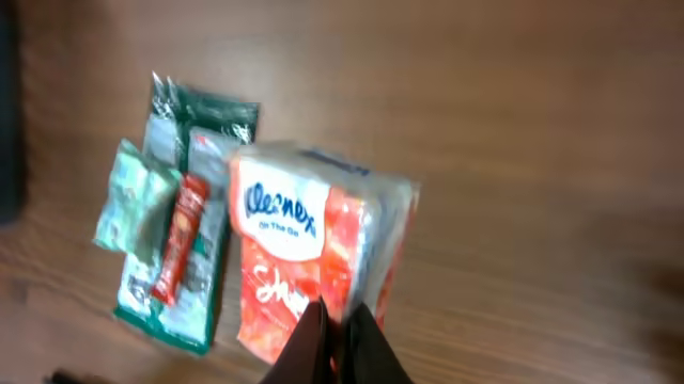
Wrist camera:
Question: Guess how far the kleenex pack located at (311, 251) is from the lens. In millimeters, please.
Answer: Close to 93mm.

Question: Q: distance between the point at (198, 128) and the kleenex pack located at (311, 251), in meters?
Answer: Just about 0.314m.

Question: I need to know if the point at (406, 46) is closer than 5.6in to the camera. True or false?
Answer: false

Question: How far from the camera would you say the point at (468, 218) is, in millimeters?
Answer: Looks like 290mm.

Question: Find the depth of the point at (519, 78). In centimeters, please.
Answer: I'd say 26.8cm.

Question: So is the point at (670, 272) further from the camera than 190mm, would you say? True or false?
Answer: true

